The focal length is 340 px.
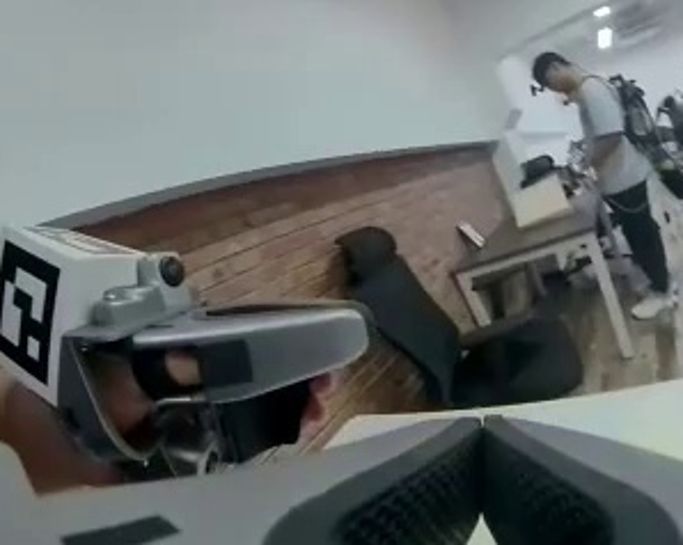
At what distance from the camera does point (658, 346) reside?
1.200m

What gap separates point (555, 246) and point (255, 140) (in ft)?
4.196

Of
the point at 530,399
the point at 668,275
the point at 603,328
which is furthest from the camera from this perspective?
the point at 603,328

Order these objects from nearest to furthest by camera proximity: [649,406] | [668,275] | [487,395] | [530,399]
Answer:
[649,406] → [530,399] → [487,395] → [668,275]

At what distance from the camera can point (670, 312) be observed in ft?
4.379

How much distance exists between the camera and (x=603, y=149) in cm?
130.9

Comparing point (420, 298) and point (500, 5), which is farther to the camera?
point (500, 5)

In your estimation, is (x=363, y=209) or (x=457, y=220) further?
(x=457, y=220)

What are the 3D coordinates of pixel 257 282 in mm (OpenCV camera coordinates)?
(-258, 32, 1127)

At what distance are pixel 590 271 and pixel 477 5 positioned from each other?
260.6 cm

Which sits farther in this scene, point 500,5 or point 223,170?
point 500,5

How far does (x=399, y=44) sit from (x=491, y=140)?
111.1cm

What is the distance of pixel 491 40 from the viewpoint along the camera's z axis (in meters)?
2.423

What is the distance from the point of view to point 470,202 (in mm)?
2187

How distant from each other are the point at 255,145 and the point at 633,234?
6.072ft

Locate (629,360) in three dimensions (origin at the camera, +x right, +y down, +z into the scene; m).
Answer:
(1.367, 0.479, 1.276)

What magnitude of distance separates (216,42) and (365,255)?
0.863m

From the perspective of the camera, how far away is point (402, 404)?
52.67 inches

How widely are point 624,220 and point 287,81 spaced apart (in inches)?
69.41

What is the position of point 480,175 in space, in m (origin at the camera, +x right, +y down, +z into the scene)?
(1.014, -0.751, 2.407)

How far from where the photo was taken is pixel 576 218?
144.0 cm

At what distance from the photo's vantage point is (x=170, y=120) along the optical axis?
0.905 m

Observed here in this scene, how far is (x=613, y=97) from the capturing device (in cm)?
122.2
